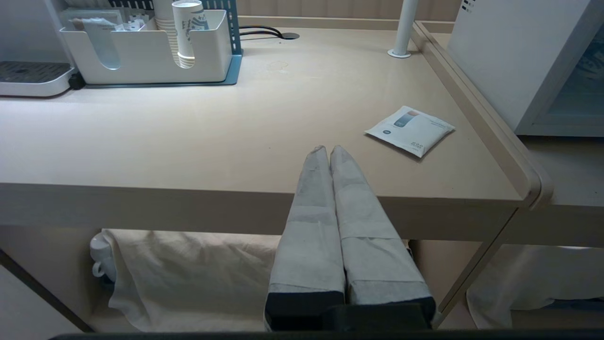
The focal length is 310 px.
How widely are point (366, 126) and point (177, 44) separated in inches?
15.62

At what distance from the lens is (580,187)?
0.430m

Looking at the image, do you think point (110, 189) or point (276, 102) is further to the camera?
point (276, 102)

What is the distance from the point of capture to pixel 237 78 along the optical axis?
659 mm

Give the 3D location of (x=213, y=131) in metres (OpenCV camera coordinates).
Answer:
(-0.148, -0.072, 0.510)

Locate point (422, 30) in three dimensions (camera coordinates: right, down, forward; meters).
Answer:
(0.329, -0.400, 0.854)

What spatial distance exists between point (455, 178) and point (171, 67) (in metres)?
0.543

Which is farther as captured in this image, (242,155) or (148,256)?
(148,256)

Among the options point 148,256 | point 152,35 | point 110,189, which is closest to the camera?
point 110,189

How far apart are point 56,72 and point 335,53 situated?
0.601 metres

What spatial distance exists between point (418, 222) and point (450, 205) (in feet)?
0.158

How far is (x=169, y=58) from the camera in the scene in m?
0.593

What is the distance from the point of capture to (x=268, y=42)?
83.1cm

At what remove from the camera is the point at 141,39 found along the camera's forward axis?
1.859ft

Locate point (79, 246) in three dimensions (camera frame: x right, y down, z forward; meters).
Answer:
(-0.518, 0.163, 0.717)

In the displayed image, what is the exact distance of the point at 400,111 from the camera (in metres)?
0.562

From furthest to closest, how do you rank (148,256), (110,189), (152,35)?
1. (148,256)
2. (152,35)
3. (110,189)

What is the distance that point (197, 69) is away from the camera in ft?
2.014

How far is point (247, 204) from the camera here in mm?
423

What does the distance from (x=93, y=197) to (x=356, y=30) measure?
804 millimetres

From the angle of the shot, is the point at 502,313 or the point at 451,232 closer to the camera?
the point at 451,232

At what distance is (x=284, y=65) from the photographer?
0.718 meters

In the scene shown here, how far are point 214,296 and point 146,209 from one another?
417 mm
